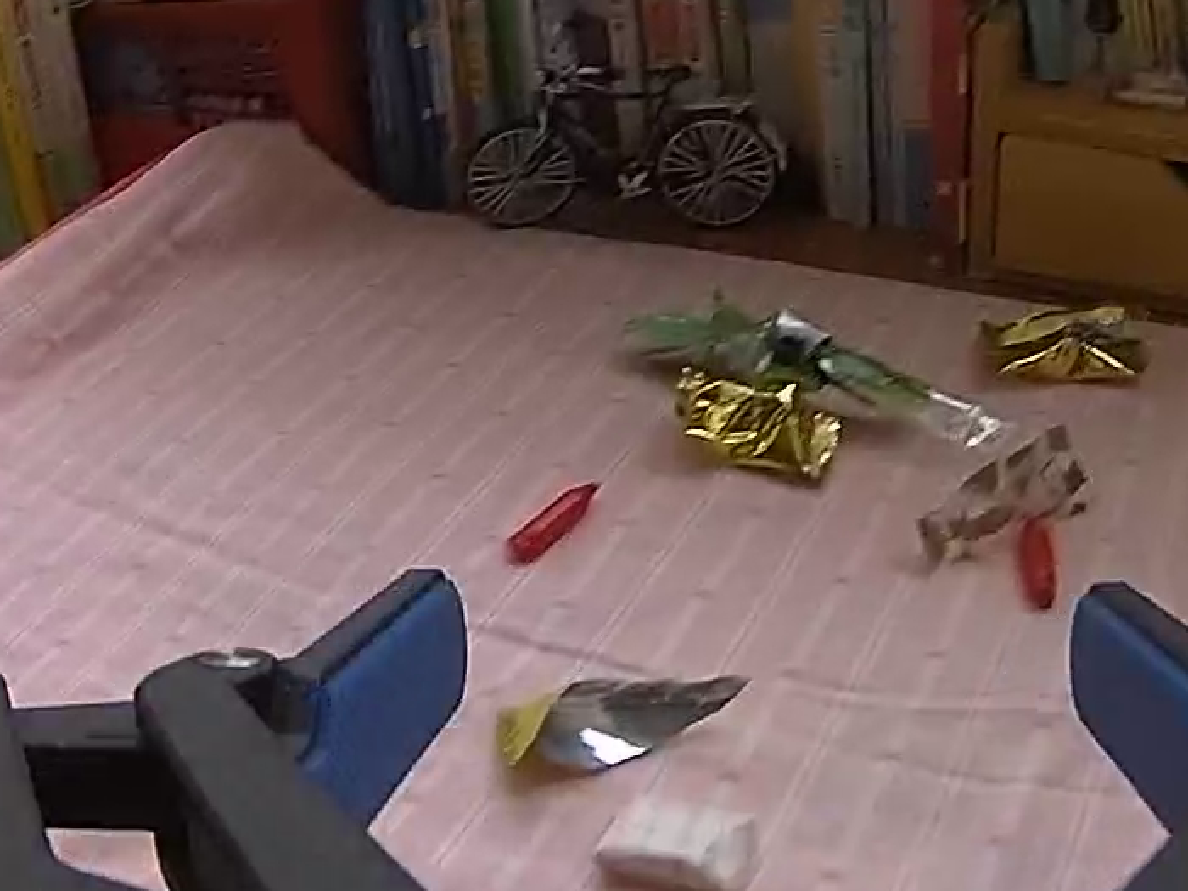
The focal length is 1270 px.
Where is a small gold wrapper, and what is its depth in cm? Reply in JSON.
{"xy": [742, 421], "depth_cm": 50.6}
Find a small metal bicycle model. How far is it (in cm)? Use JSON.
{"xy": [713, 160], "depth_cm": 67.0}
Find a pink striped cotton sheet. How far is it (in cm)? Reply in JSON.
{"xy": [252, 391], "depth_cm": 55.8}
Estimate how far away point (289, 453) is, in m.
0.518
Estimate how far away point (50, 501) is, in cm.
48.9
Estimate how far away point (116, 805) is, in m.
0.080
